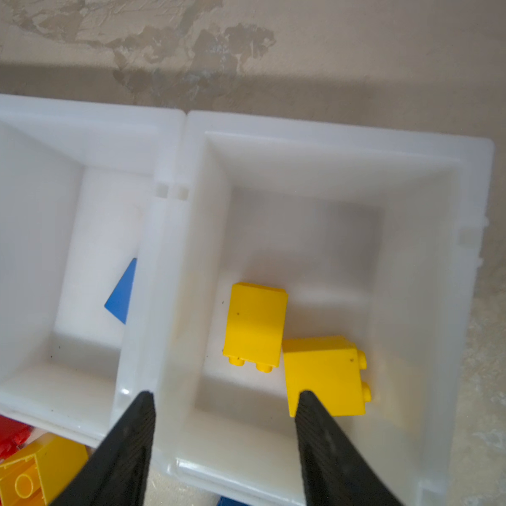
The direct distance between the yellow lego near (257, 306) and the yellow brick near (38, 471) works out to 16.4 centimeters.
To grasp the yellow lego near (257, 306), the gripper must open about 3.1 centimeters.
